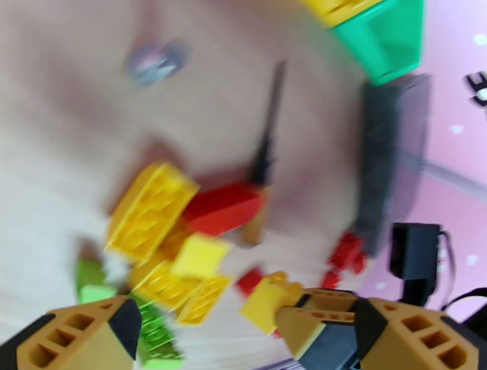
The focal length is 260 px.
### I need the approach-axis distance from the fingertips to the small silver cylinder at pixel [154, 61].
8.7 cm

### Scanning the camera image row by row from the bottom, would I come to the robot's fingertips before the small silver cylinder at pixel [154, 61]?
yes

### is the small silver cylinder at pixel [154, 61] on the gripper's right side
no

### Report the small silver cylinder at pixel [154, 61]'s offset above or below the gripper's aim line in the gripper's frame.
9.2 cm up

